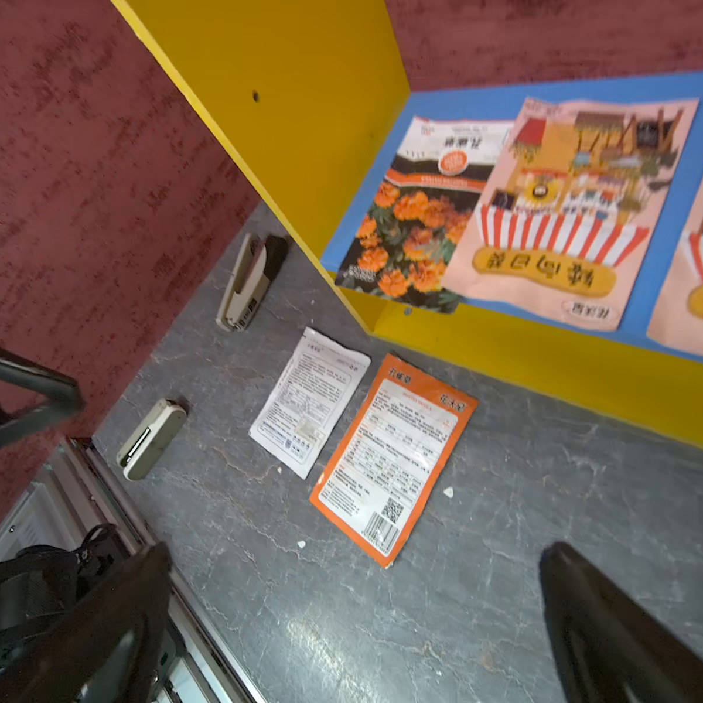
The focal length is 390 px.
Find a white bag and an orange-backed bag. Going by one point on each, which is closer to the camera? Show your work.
White bag: pixel (311, 401), depth ~ 46.7 cm
Orange-backed bag: pixel (396, 456), depth ~ 39.7 cm
Compare the depths: 39.7 < 46.7
Closer to the camera: orange-backed bag
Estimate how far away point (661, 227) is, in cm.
24.0
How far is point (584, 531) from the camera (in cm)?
31.0
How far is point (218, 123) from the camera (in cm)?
25.2
